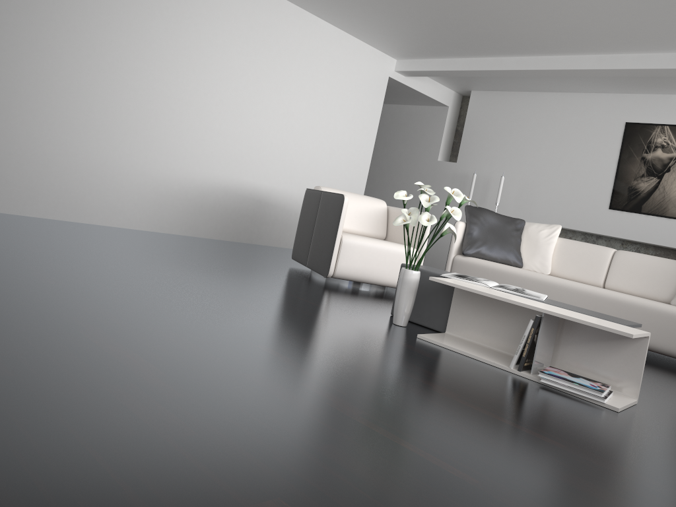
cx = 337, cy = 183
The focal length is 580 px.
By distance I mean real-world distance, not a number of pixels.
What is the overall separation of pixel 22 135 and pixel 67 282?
2.26 metres

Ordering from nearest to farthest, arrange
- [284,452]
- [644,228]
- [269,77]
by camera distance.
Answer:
[284,452], [269,77], [644,228]

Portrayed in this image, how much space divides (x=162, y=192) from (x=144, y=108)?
0.76m

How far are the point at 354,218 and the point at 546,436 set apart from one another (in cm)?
307

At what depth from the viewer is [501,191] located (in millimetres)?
7111

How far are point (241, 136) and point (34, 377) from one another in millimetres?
4388

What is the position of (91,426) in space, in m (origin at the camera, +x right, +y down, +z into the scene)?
(-0.53, 0.52, 1.24)

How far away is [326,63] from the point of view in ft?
21.0

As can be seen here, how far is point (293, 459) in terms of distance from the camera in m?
1.29

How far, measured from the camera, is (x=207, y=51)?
210 inches

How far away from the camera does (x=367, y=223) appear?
4854 millimetres

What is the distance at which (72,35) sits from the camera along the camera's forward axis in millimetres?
4466

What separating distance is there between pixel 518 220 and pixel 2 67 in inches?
168

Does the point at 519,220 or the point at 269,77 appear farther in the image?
the point at 269,77

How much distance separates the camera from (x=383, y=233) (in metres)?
4.90

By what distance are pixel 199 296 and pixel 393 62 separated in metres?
5.04

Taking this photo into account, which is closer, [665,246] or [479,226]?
[479,226]

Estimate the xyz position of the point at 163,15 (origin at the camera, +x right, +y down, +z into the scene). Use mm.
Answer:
(-1494, -1439, 4972)

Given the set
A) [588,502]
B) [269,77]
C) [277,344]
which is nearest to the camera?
[588,502]

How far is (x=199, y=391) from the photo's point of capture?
158 centimetres

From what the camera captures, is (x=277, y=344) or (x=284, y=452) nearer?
(x=284, y=452)

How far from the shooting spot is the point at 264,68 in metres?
5.81

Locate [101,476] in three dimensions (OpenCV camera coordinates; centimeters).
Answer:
(-43, 53, 106)
